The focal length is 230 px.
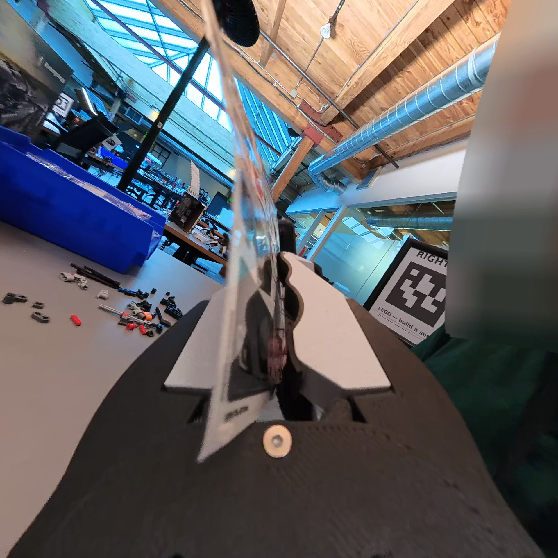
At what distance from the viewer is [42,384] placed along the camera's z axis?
17.7 cm

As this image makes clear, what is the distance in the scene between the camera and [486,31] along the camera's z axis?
2003 mm

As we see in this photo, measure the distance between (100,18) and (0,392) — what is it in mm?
7670

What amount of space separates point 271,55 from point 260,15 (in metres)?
0.45

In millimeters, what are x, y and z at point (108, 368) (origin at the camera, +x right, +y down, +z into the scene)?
(-164, 86, 226)

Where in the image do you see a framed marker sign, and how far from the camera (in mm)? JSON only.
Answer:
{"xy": [416, 289], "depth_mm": 724}

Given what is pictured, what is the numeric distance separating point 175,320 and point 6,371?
0.696 feet

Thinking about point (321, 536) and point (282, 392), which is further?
point (282, 392)

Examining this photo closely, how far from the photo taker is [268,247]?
0.326ft

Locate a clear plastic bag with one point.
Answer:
[244,211]

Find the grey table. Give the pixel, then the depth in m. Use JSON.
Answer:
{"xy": [60, 377], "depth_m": 0.190}

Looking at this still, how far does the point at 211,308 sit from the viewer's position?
0.09m

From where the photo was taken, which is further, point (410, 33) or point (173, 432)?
point (410, 33)

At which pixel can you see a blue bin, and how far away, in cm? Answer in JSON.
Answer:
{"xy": [75, 205], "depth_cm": 35.3}

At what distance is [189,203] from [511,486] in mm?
2084

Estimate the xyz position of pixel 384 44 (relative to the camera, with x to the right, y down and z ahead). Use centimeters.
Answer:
(105.8, -233.9, 233.9)

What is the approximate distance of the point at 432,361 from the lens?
1.061 feet

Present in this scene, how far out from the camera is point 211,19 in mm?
48

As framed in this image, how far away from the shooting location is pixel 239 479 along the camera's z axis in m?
0.04

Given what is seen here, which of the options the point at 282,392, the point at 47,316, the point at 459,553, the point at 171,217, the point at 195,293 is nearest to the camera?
the point at 459,553

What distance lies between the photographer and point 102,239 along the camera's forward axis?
1.248ft
